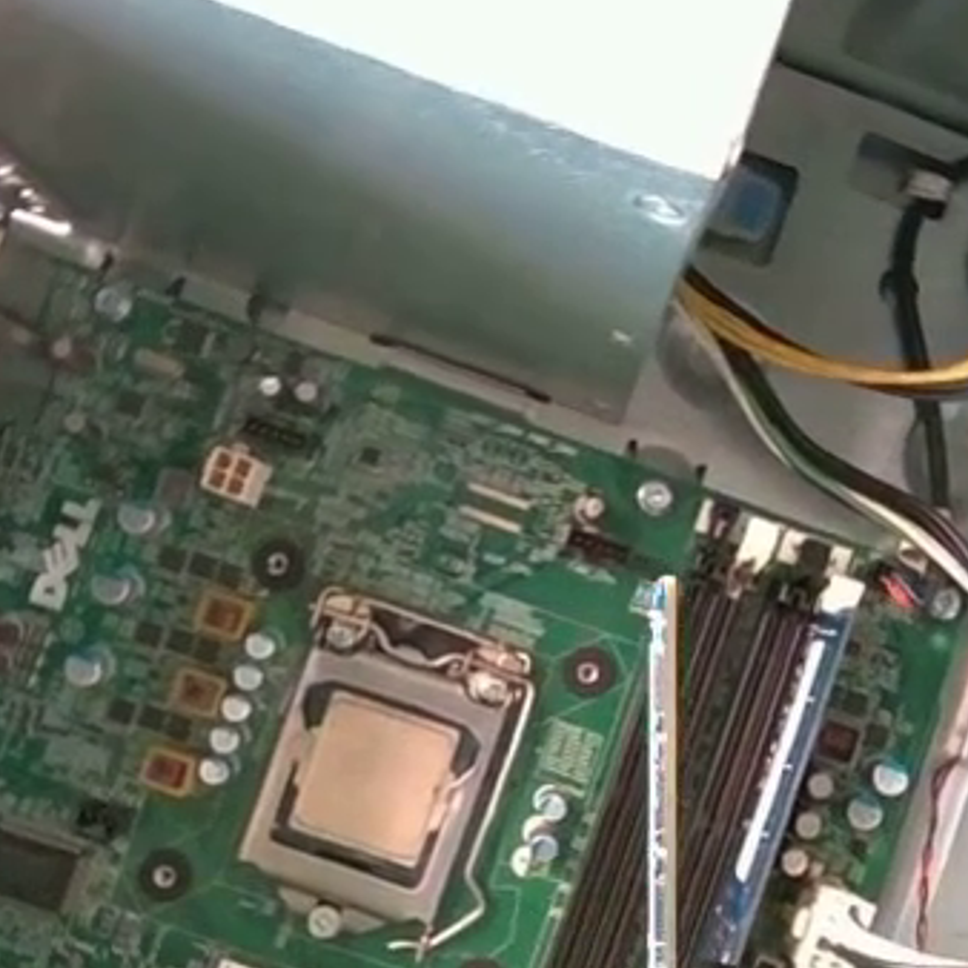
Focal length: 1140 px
From the viewpoint of this photo, the CPU socket near (x=405, y=723) is 255 mm away.
To fit around the CPU socket near (x=405, y=723), the fingers should spread 50 mm.
